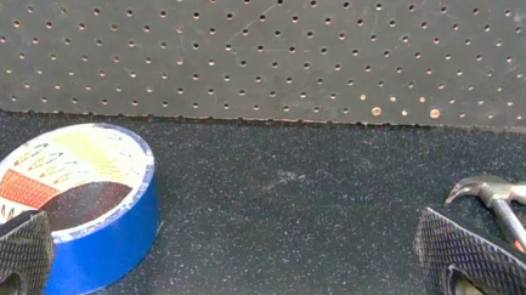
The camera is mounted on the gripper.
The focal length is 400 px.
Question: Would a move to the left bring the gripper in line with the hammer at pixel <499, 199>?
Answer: no

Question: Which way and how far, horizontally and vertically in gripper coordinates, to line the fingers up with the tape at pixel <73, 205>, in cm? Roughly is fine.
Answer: left: 11 cm, down: 12 cm

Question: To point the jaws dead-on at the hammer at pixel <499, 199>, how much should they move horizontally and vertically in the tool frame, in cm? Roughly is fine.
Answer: right: 18 cm, down: 11 cm

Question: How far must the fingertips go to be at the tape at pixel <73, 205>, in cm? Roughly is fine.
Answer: 20 cm

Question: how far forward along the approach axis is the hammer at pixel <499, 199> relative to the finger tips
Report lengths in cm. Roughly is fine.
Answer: 13 cm

